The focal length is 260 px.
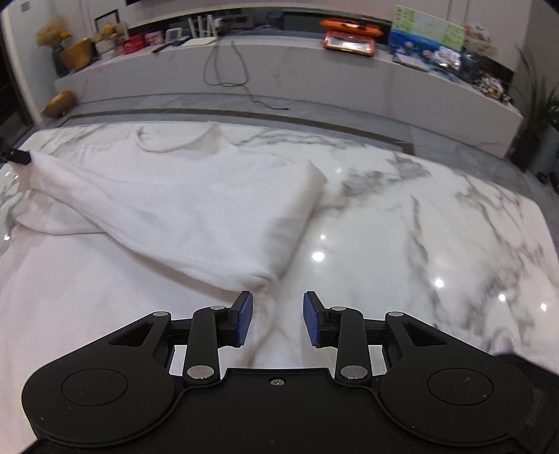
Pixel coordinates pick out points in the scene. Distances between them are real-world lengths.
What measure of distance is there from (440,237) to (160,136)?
38.2 centimetres

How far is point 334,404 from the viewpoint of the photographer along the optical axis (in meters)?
0.047

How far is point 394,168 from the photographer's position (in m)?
0.285

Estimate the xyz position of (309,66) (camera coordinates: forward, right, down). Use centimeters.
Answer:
(104.1, 14.4, -79.5)

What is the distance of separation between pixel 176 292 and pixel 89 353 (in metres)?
0.144

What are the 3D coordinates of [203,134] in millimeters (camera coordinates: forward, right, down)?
(326, -101, -136)

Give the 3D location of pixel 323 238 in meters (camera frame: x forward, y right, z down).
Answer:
(0.227, 0.039, 0.003)

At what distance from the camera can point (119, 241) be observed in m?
0.209

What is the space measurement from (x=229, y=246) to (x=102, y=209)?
157 millimetres

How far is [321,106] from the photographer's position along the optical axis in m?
1.175

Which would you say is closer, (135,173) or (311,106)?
(135,173)

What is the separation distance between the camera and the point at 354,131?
1.041 meters

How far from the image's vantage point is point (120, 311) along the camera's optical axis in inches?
7.13

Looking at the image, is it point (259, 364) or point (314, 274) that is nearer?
point (259, 364)

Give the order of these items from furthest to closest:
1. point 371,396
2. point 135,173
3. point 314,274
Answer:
point 135,173 → point 314,274 → point 371,396

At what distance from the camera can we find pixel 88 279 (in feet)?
0.647

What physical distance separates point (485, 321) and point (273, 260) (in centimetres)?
20.0

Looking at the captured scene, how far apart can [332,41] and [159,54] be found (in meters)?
0.976

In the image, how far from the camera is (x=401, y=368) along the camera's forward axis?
5.5cm

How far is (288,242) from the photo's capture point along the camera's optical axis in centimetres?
19.2

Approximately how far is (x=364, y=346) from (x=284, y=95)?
136.1cm

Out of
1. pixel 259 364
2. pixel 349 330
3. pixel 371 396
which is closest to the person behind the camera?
pixel 371 396

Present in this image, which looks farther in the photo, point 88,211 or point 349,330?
point 88,211
